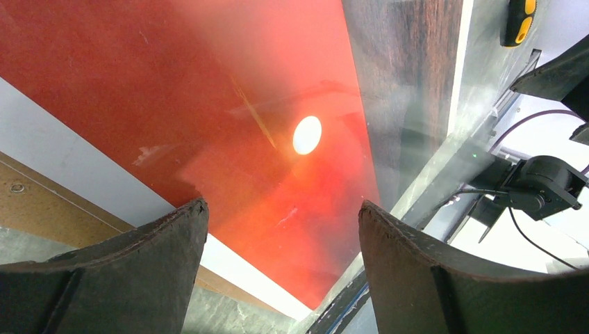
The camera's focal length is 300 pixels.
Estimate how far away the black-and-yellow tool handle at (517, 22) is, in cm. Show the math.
True size ≈ 2.6 cm
Opposite edges: (507, 20), (531, 25)
Size in pixels = sqrt((531 - 507)^2 + (25 - 20)^2) = 25 px
Distance from the camera = focal length * true size / size in pixels = 300 * 2.6 / 25 = 31.2 cm
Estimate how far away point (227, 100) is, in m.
0.132
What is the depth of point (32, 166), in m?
0.093
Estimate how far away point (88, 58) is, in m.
0.090
